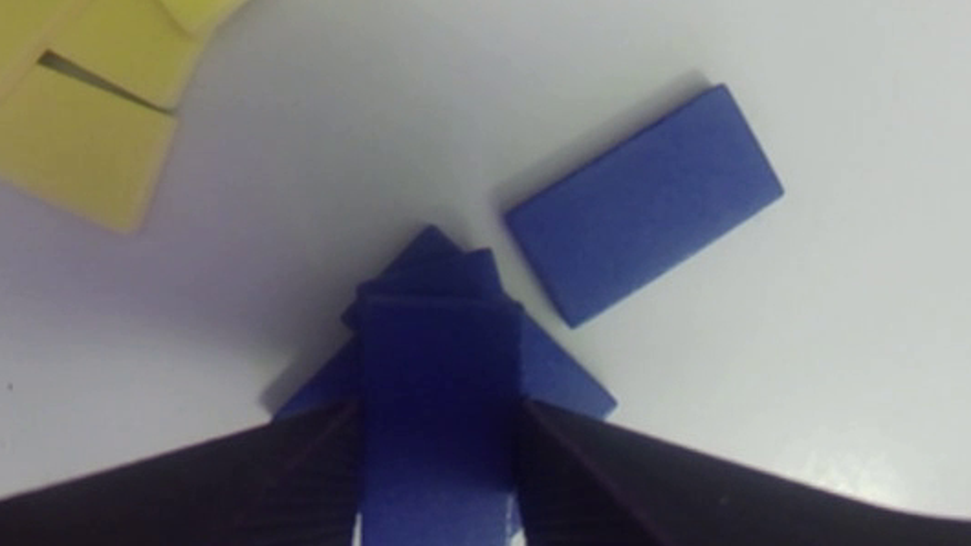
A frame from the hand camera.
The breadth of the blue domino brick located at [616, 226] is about 2.1 centimetres.
